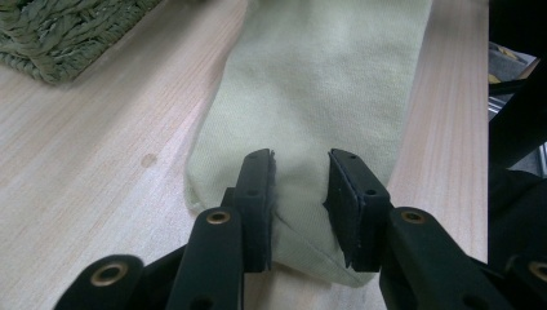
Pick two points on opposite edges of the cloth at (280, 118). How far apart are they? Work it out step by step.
True size ≈ 7.8 cm
Edge pixels: (214, 104), (398, 145)
Apparent size = sqrt((398 - 214)^2 + (145 - 104)^2) = 189 px
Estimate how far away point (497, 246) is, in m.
0.178
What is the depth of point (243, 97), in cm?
11.9
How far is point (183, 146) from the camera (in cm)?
12.1
